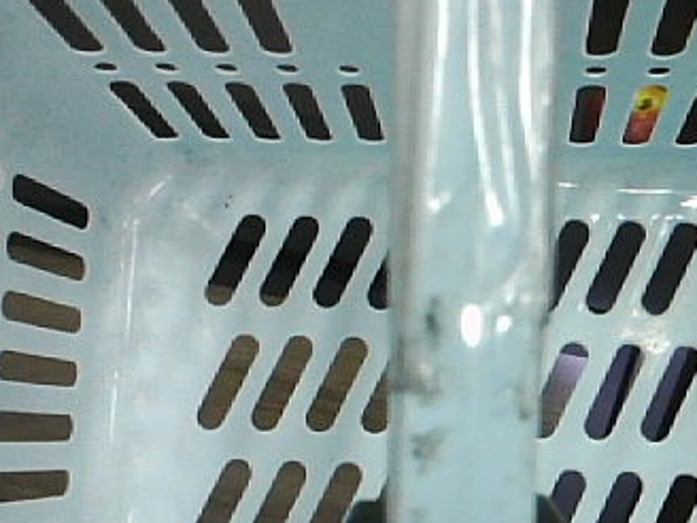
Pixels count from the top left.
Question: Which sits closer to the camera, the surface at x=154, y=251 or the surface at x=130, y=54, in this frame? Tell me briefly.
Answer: The surface at x=130, y=54, I think.

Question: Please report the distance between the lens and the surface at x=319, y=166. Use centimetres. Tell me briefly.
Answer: Roughly 36.7 centimeters from the viewpoint.

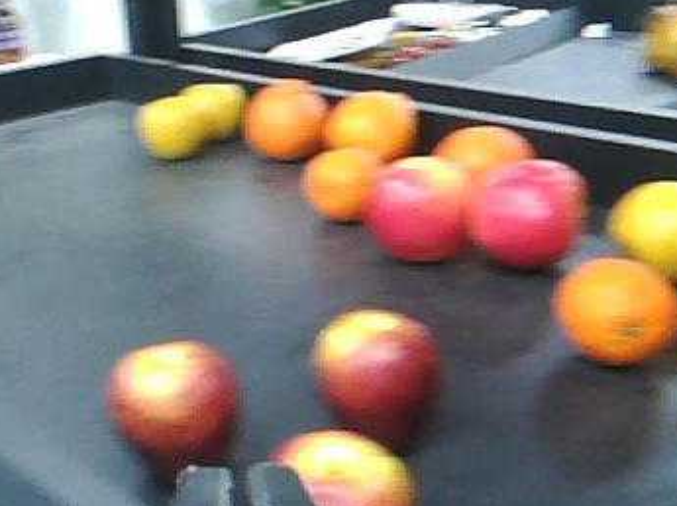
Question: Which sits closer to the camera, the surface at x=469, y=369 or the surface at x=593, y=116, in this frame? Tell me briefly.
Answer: The surface at x=469, y=369, I think.

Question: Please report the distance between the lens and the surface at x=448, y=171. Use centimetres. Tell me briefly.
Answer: Roughly 87.1 centimeters from the viewpoint.

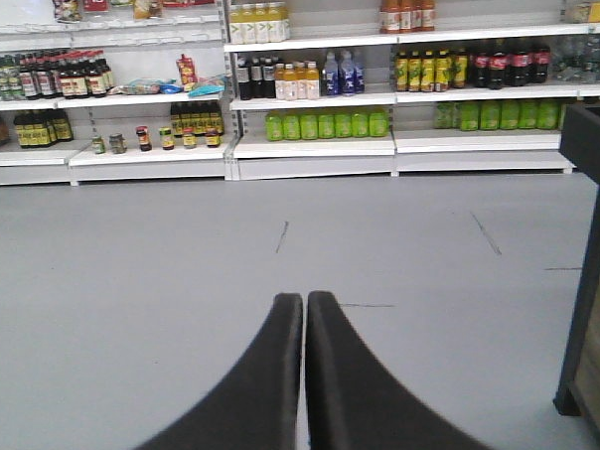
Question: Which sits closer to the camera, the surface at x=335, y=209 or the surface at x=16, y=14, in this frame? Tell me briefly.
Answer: The surface at x=335, y=209, I think.

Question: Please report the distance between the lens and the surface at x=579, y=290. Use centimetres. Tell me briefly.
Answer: Roughly 112.3 centimeters from the viewpoint.

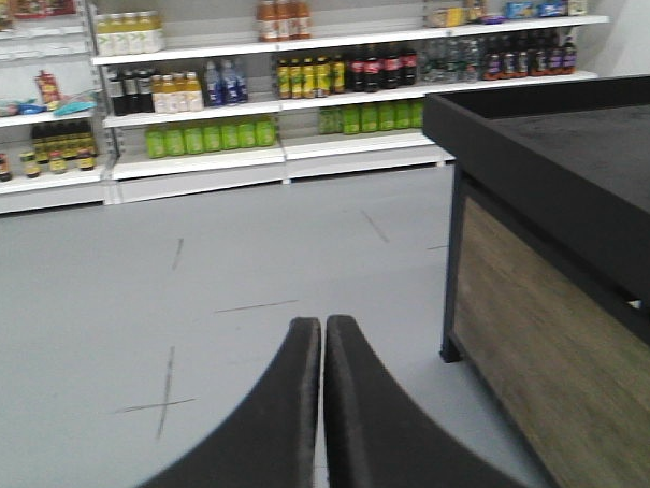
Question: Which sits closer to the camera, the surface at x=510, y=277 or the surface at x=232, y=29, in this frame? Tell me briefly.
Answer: The surface at x=510, y=277, I think.

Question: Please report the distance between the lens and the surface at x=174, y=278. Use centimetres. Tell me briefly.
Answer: Roughly 205.5 centimeters from the viewpoint.

